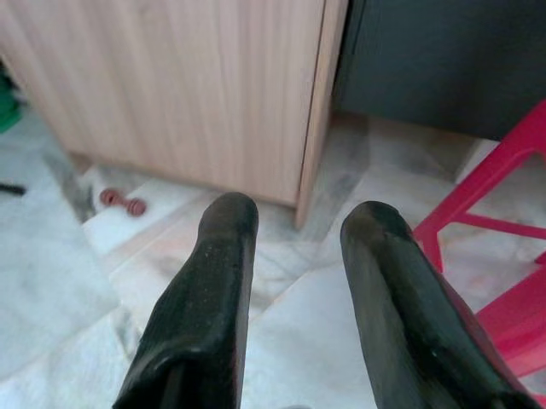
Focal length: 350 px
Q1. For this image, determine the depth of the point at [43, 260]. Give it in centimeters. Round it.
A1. Roughly 72cm.

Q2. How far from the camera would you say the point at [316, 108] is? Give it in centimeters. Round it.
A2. Roughly 51cm.

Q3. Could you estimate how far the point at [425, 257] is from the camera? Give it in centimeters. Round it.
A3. Roughly 7cm.

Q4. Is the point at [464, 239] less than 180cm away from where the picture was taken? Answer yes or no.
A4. Yes.

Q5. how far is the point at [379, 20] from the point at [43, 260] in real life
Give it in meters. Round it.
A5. Roughly 0.78m.

